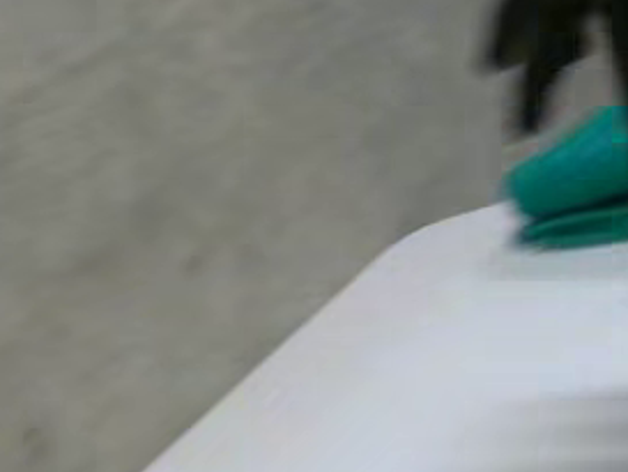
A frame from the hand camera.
I want to know how far the surface at x=348, y=348 is from the camera. Measure in centimetres. Just the number.
69.9
Between the surface at x=475, y=268 and the surface at x=380, y=187, which is further from where the shot was taken?
surface at x=380, y=187
40 centimeters: is the surface at x=90, y=100 farther than that from the camera?
Yes
Tell me the distance from the viewpoint to the surface at x=70, y=206. Measure in centimetres. Just the number.
71.1
Report the point-to-point distance between the surface at x=475, y=268 and the surface at x=70, y=206. Measure in centimetres. Just the number.
32.1
Distance of the surface at x=360, y=397 from the lens? Measure in centimetres. Just the number.
59.6
